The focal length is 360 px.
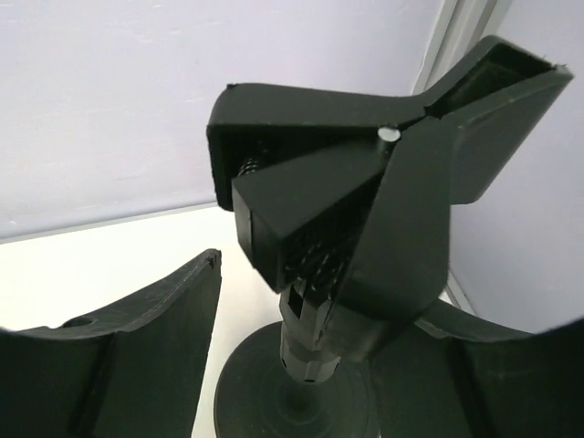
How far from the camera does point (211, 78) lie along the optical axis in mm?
255

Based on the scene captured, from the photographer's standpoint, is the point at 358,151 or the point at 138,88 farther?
the point at 138,88

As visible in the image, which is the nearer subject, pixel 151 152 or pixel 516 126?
pixel 516 126

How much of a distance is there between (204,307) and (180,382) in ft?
0.098

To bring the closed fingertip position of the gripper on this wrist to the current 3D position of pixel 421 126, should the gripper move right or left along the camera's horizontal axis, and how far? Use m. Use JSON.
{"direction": "right", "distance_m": 0.030}

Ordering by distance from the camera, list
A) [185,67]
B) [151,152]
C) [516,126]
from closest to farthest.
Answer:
1. [516,126]
2. [185,67]
3. [151,152]

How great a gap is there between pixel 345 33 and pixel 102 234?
0.849 ft

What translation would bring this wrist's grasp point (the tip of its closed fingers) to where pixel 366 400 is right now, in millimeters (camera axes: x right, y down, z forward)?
(50, 100, 81)

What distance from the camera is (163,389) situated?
0.088 metres

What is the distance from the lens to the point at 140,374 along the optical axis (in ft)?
0.246

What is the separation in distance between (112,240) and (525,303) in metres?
0.337

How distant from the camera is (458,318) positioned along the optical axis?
8.1cm

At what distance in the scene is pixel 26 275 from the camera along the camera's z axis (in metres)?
0.285

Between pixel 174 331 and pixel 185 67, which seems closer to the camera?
pixel 174 331

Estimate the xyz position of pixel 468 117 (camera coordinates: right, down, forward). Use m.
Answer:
(0.038, -0.022, 0.077)

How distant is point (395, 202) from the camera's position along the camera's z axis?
6.3 cm

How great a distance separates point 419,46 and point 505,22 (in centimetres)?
5.9

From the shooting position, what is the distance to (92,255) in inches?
11.75

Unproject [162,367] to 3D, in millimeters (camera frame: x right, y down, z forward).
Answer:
(-32, 37, 87)

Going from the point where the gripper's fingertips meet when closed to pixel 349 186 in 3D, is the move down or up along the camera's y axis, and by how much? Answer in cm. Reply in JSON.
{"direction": "up", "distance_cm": 2.4}

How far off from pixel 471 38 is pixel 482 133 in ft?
0.752

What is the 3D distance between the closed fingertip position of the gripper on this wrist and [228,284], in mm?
152

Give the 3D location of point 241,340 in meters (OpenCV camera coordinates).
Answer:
(-0.038, 0.090, 0.261)

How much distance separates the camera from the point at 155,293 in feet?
0.321

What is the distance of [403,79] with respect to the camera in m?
0.298

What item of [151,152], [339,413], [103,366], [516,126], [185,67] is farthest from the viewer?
[151,152]

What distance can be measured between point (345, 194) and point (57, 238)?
12.73 inches
